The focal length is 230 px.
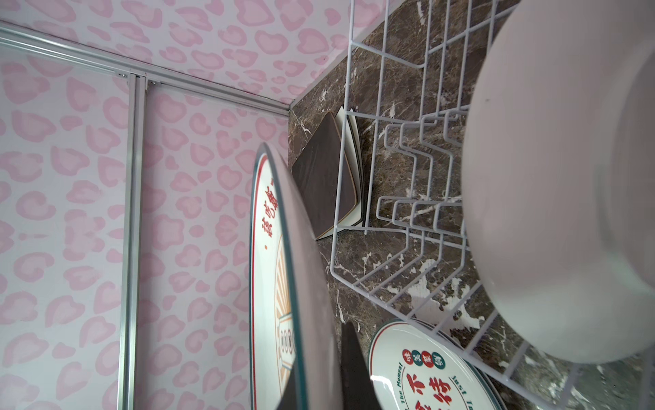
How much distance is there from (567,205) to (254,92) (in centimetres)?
75.4

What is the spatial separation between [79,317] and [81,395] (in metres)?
0.165

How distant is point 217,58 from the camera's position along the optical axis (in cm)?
55.8

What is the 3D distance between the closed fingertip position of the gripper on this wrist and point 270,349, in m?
0.103

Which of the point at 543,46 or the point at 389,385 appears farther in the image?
the point at 389,385

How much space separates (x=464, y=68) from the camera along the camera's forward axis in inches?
11.05

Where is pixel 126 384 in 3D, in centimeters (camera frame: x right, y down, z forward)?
(-46.9, 39.5, 53.8)

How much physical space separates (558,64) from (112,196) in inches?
30.21

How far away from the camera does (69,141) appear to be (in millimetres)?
519

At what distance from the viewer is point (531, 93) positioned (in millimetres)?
94

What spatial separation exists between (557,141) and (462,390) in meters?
0.288

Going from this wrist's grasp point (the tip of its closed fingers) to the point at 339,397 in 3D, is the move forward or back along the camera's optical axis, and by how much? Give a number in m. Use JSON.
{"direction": "back", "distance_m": 0.036}

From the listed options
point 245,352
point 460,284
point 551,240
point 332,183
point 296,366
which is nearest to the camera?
point 296,366

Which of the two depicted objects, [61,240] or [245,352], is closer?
[61,240]

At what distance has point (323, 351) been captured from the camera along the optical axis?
6.2 centimetres

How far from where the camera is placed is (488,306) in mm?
255

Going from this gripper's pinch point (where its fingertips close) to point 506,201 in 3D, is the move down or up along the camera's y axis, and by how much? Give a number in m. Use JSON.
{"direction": "up", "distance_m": 0.052}

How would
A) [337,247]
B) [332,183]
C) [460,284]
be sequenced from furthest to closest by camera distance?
[337,247], [332,183], [460,284]

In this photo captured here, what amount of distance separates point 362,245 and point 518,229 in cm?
34.2

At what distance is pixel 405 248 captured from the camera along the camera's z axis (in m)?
0.351

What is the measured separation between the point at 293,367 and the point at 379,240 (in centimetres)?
34.8

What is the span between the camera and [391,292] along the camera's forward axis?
372 millimetres

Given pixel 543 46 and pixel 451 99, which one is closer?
pixel 543 46

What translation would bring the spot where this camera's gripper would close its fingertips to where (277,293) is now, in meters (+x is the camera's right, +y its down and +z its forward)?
(-0.033, 0.008, 0.070)

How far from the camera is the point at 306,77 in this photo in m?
0.620

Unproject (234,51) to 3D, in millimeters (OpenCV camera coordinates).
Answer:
(-213, -337, 534)

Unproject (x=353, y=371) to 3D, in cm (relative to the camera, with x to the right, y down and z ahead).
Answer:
(0.8, 4.4, 6.5)
